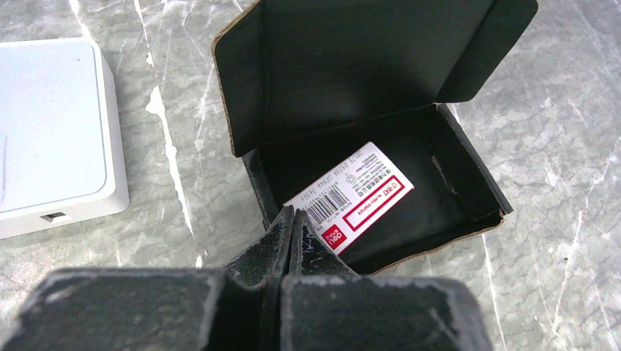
Looking through the camera, the spot at pixel <157, 199> is about 17.2 cm away.
The spot at pixel <341, 311> is at a depth of 3.2 cm.
Taking depth into account, the spot at pixel <564, 109> and the spot at pixel <291, 29> are 27.4 cm apart.
The scene depth at the spot at pixel <564, 109> is 27.0 cm.
A string stretched from the spot at pixel <327, 221> to the spot at pixel <264, 78> would measure 7.9 cm.
The nearer to the camera, of the spot at pixel <588, 297> and the spot at pixel <291, 29>, is the spot at pixel <291, 29>.
